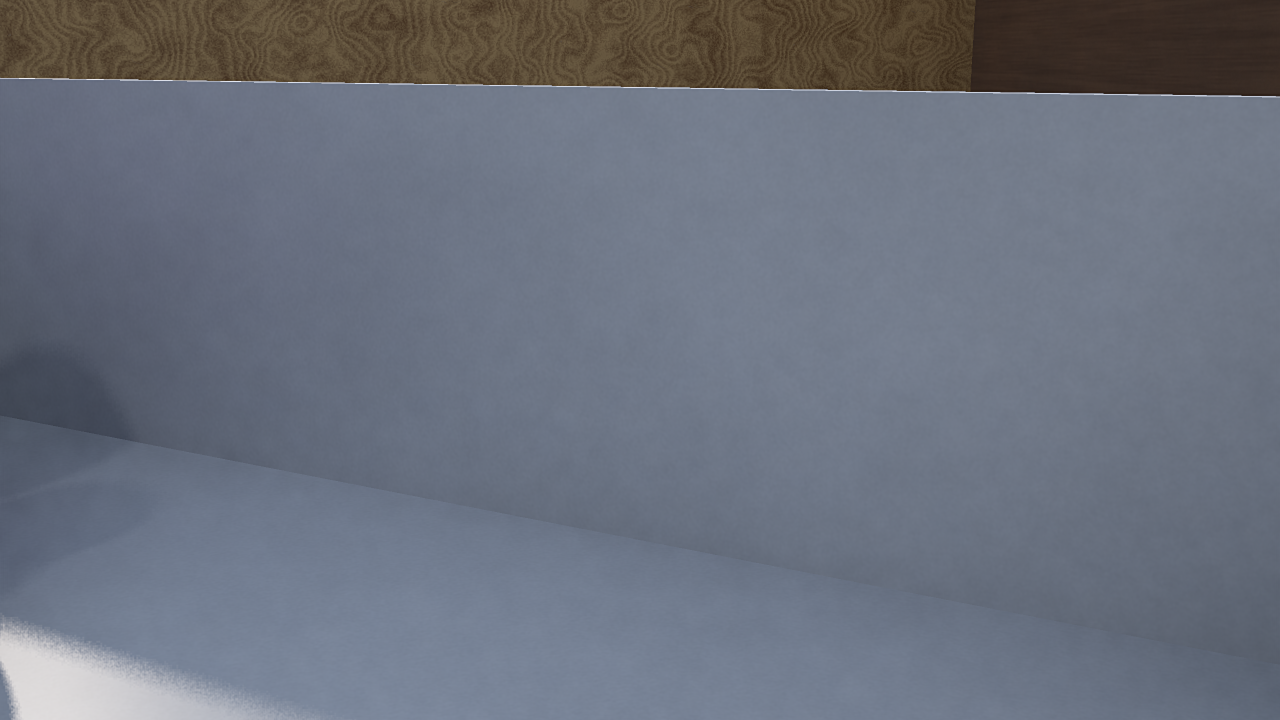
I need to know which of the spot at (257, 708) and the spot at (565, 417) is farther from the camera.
spot at (565, 417)
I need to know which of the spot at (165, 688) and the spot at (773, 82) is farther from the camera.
spot at (773, 82)
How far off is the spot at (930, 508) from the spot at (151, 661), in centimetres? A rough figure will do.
11
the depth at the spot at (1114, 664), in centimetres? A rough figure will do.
17
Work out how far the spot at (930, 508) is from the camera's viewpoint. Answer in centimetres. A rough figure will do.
19
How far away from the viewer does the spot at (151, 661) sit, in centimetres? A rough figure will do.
17
